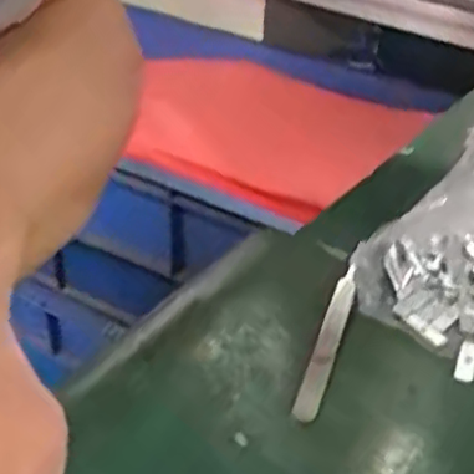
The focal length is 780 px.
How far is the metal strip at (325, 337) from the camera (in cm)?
34.5
